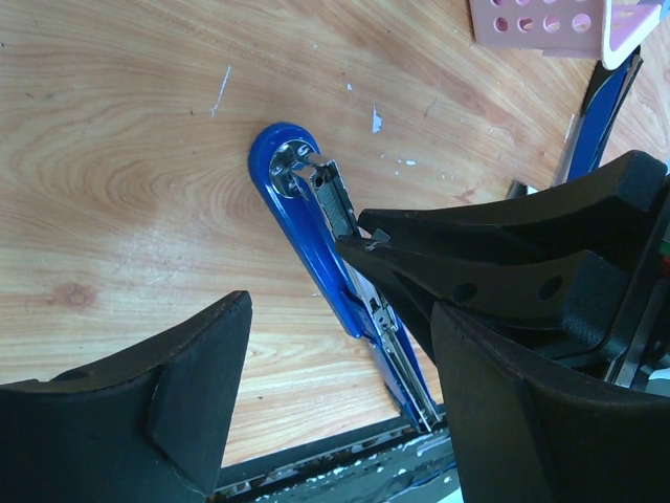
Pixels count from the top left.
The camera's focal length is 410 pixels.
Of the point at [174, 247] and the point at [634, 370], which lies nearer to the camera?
point at [634, 370]
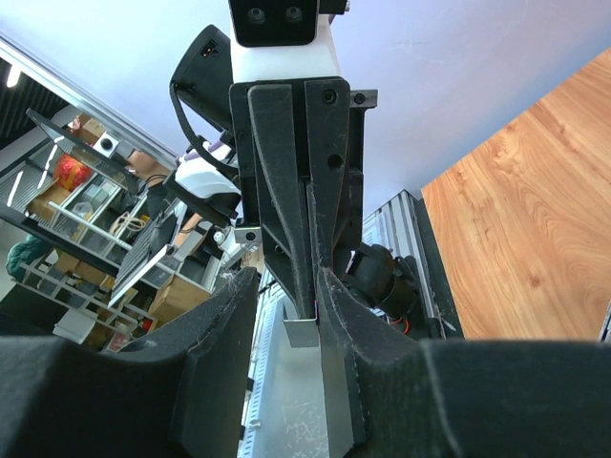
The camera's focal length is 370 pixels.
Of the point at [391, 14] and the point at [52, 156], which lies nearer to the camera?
point at [391, 14]
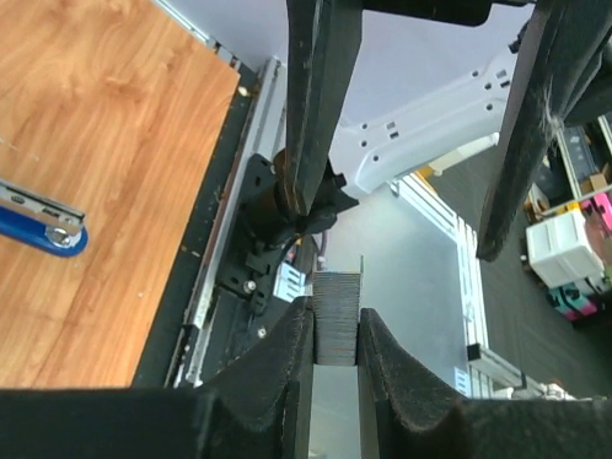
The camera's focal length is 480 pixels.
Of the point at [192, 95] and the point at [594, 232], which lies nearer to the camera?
point at [192, 95]
